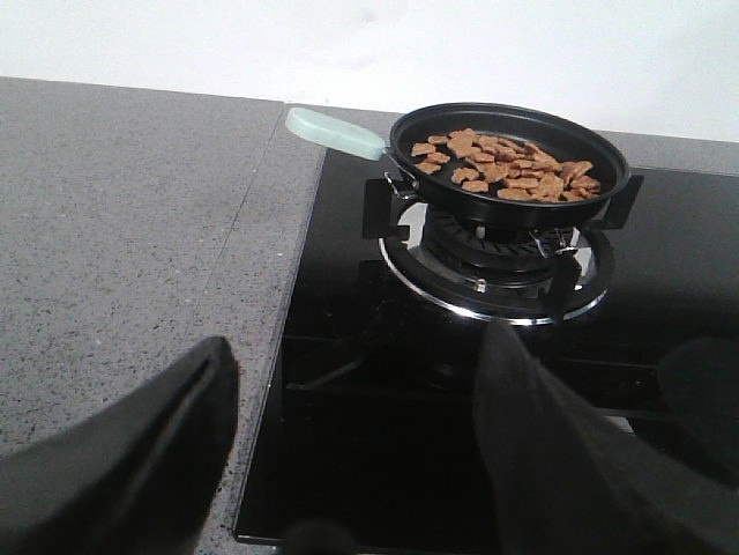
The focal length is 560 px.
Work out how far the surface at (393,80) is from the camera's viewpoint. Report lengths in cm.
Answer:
64.8 centimetres.
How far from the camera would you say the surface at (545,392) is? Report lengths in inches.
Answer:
3.7 inches.
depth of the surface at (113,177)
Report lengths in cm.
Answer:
49.9 centimetres.
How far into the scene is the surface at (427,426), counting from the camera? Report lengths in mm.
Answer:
308 millimetres.
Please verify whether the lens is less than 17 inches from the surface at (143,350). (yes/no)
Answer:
Yes.
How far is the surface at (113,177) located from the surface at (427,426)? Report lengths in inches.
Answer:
14.1 inches.
